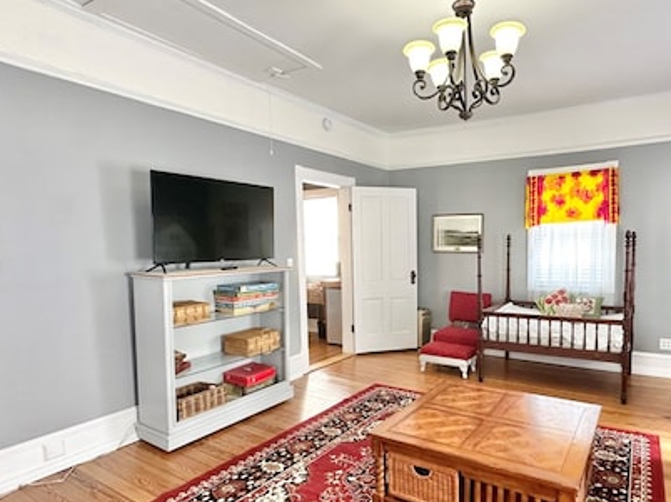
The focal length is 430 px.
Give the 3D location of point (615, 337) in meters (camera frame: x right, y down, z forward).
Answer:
(2.48, 0.77, 3.47)

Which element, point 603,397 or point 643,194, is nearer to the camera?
point 603,397

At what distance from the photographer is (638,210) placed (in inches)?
164

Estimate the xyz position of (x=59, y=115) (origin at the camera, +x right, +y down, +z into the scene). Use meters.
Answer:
(-1.67, -0.82, 2.98)

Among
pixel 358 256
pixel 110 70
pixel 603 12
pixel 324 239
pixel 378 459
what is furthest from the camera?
pixel 324 239

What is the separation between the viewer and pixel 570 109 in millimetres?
4534

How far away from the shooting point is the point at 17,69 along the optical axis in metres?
2.83

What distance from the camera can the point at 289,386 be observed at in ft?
12.9

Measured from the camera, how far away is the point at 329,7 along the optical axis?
2858mm

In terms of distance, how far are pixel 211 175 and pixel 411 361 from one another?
2965mm

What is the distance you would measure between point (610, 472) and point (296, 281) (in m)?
3.26

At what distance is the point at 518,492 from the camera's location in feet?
5.50

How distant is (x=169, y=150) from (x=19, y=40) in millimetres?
1014

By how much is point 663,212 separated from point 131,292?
16.1ft

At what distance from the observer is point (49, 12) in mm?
2965

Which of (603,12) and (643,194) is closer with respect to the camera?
(603,12)

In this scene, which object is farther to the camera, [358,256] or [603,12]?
[358,256]

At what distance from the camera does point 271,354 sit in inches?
157

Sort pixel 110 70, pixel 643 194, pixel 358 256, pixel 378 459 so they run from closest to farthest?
pixel 378 459
pixel 110 70
pixel 643 194
pixel 358 256

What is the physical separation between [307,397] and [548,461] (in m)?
2.56

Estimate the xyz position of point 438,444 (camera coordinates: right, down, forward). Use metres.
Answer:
(0.50, 0.92, 1.93)

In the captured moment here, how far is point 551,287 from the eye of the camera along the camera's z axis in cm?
465

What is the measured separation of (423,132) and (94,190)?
389cm
